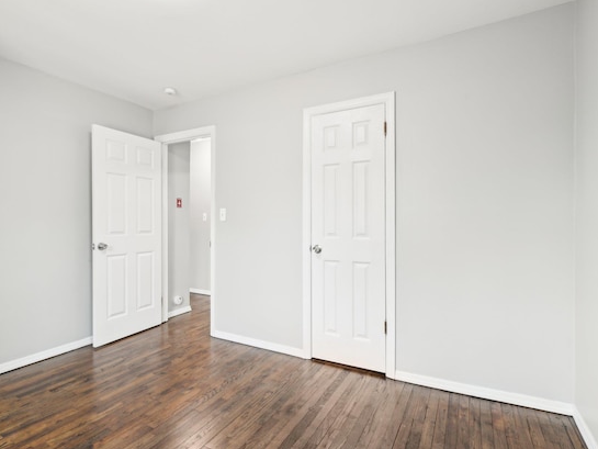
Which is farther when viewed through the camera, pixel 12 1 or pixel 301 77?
pixel 301 77

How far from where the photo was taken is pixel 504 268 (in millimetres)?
2138

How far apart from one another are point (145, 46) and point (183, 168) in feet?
5.92

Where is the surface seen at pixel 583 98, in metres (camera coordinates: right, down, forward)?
(1.57, -0.70, 1.86)

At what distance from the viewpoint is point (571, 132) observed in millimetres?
1978

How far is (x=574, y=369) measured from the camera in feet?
6.49

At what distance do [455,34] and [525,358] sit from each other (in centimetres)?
217

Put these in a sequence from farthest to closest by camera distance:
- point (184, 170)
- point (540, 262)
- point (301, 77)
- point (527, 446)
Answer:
point (184, 170), point (301, 77), point (540, 262), point (527, 446)

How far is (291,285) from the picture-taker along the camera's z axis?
2.91m

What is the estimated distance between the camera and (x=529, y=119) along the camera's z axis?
81.7 inches

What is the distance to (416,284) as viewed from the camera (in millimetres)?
2393

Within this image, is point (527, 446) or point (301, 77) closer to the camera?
point (527, 446)

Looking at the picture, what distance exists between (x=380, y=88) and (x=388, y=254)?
1263 mm

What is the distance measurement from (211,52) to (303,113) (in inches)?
34.1

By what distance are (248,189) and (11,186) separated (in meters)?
1.91

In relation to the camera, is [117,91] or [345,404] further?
[117,91]

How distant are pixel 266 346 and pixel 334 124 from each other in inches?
80.9

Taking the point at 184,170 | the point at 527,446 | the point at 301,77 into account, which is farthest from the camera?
the point at 184,170

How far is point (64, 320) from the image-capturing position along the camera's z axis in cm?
292

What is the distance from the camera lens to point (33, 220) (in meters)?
2.70

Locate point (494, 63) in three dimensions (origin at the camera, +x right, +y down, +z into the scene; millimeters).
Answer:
(1270, -1053, 2166)

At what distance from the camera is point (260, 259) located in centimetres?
305

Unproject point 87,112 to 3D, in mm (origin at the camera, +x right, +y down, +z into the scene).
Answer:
(-2048, -1082, 3095)
